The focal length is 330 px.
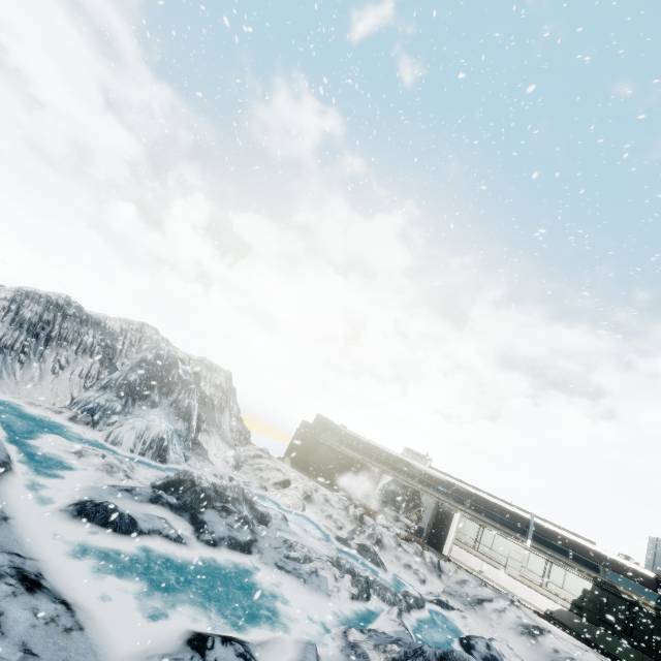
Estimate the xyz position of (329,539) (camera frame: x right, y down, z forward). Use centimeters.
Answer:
(-3, 1098, 1734)

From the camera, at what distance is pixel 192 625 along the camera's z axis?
23.6 feet

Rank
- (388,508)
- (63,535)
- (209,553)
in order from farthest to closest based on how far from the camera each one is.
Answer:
(388,508)
(209,553)
(63,535)

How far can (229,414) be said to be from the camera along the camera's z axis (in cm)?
2684

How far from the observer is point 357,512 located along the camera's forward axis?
816 inches

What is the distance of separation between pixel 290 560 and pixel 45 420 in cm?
1226

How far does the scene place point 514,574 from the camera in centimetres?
1903

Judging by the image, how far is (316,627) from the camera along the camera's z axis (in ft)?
30.3

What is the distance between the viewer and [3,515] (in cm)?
737

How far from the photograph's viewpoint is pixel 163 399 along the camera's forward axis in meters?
21.2

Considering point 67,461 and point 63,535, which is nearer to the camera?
point 63,535

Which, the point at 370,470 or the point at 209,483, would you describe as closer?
the point at 209,483

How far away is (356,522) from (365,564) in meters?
3.98

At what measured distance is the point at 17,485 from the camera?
893cm

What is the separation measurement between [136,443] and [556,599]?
23428 mm

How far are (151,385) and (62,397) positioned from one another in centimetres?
447

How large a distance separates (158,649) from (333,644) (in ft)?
16.0

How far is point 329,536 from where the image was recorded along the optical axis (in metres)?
17.7

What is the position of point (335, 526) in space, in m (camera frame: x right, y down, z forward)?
(0.27, 11.23, 18.97)

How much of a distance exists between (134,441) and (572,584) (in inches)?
947

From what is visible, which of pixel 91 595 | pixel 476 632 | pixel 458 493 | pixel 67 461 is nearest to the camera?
pixel 91 595

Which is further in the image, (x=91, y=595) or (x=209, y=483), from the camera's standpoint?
(x=209, y=483)

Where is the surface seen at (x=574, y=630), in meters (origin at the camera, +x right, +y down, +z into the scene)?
(12.64, 15.53, 17.11)
